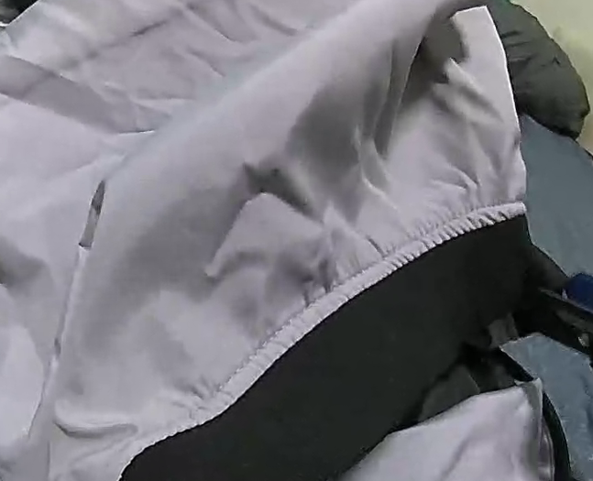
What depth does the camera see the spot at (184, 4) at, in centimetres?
19.0 centimetres
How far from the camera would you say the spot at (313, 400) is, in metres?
0.144 metres
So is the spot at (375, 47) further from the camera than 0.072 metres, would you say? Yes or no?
yes
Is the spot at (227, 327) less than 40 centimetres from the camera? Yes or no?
yes
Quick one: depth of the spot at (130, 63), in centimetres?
18.5 centimetres
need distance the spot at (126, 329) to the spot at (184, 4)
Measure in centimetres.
12.3 centimetres
